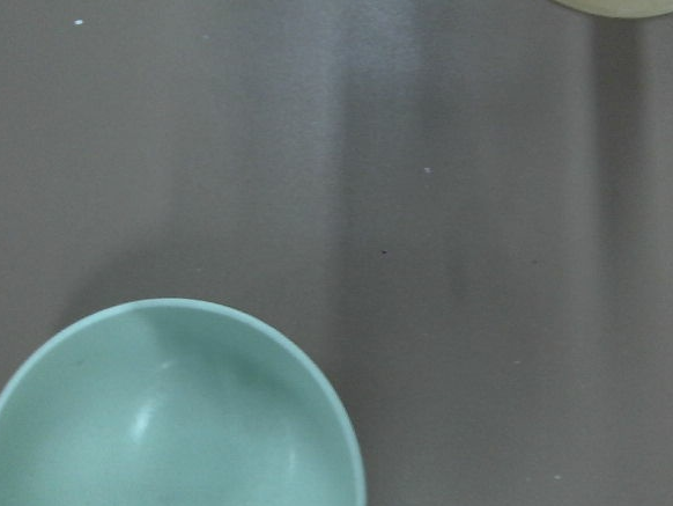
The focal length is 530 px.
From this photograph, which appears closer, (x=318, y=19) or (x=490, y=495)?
(x=490, y=495)

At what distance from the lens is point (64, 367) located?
19.1 centimetres

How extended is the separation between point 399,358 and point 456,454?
0.047 metres

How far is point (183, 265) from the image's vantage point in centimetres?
23.9

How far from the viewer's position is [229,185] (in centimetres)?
24.3

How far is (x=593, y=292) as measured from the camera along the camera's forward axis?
9.27 inches

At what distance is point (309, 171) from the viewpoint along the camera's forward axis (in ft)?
0.798

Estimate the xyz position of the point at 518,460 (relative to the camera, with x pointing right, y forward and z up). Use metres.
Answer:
(0.078, 0.228, -0.089)

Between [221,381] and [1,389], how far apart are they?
97 mm

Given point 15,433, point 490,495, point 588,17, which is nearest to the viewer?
point 15,433

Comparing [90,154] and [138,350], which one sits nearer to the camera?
[138,350]

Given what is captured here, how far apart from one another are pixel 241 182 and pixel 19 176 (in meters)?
0.101

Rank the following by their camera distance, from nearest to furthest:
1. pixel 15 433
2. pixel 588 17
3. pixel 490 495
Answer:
pixel 15 433
pixel 490 495
pixel 588 17

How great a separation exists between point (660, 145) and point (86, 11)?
274mm

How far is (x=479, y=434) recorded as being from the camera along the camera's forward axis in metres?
0.230

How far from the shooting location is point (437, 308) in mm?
236

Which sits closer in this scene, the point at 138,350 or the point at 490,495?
the point at 138,350

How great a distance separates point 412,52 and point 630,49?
0.336 ft

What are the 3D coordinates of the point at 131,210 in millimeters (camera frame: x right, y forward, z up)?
(-92, 242, 19)

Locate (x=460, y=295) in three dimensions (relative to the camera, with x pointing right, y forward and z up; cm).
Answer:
(5.5, 23.6, -1.9)

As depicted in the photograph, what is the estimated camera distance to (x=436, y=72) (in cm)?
24.7

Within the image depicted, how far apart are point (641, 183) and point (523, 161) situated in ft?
0.177

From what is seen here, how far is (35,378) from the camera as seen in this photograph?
0.186m
